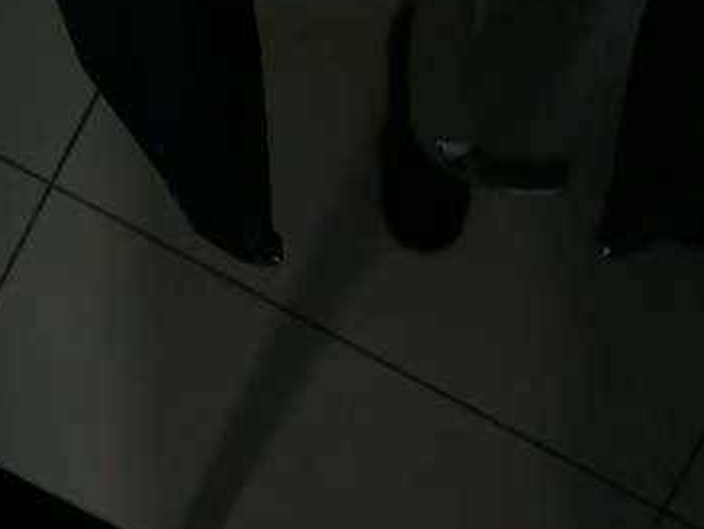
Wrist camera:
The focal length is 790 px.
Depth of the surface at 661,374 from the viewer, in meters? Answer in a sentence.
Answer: The camera sees the surface at 661,374 at a depth of 0.660 m.
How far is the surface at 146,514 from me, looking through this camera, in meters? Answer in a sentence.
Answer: The surface at 146,514 appears at a camera distance of 0.676 m.
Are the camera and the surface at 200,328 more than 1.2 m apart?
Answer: No.
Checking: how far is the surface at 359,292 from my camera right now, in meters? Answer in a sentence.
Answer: Judging by eye, the surface at 359,292 is 0.665 m from the camera.
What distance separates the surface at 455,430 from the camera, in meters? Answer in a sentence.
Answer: The photo places the surface at 455,430 at a depth of 0.666 m.
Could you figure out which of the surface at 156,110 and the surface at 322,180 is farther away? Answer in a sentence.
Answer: Depth comparison of the surface at 156,110 and the surface at 322,180: the farther is the surface at 322,180.
